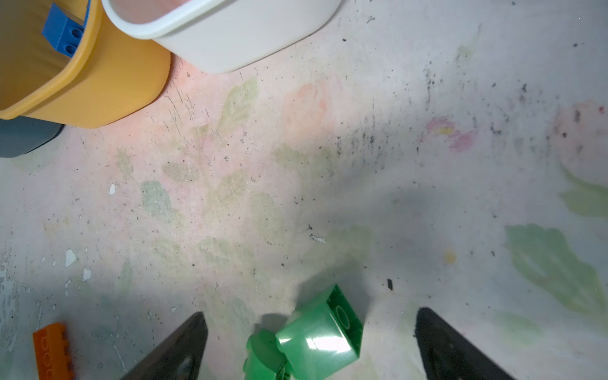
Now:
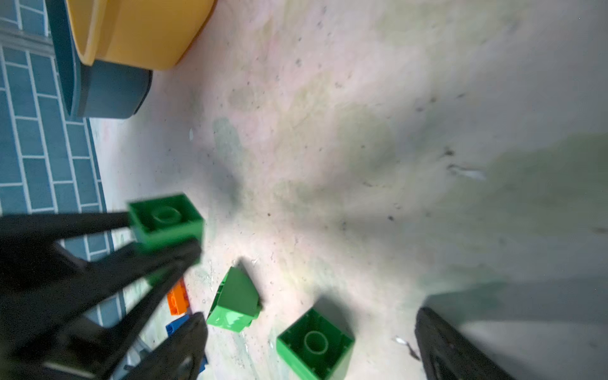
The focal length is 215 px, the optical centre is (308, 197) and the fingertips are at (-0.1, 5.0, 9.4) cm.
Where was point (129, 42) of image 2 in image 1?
[66, 110]
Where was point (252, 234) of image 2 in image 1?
[174, 283]
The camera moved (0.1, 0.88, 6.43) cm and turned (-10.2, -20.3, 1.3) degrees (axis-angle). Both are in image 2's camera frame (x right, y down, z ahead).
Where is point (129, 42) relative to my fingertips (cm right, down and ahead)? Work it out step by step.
Match in image 1: (66, 110)
Lens distortion: small
With the camera's turn undone = (66, 110) rotated by (10.2, 20.3, -1.3) degrees = (181, 96)
Disparity in y = 96 - 42 = 54 px
Pixels from centre = 96 - 197 = -101 px
Depth = (focal length × move down - pixels from centre × move ahead) / disparity = (215 × 0.88 - (-101) × 6.43) / 54 = (189.2 - (-649.43)) / 54 = 838.63 / 54 = 15.5 cm
Right of the camera ≈ -12.9 cm
Down from the camera ≈ -10.5 cm
Offset = (right, down, depth) - fingertips = (-12.9, -10.5, 15.5) - (-0.1, 5.0, 9.4) = (-12.8, -15.5, 6.1) cm
Between the fingers? no
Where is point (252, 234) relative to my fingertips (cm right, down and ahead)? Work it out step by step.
Match in image 1: (174, 283)
Lens distortion: small
With the camera's turn undone = (174, 283) rotated by (10.2, 20.3, -1.3) degrees = (269, 235)
Disparity in x = 269 - 252 = 17 px
Pixels from centre = 269 - 308 = -39 px
Depth = (focal length × move right - pixels from centre × move ahead) / disparity = (215 × 0.1 - (-39) × 6.43) / 17 = (21.5 - (-250.77)) / 17 = 272.27 / 17 = 16.0 cm
Right of the camera ≈ -4.2 cm
Down from the camera ≈ 2.6 cm
Offset = (right, down, depth) - fingertips = (-4.2, 2.6, 16.0) - (-0.1, 5.0, 9.4) = (-4.1, -2.4, 6.6) cm
Between the fingers? no
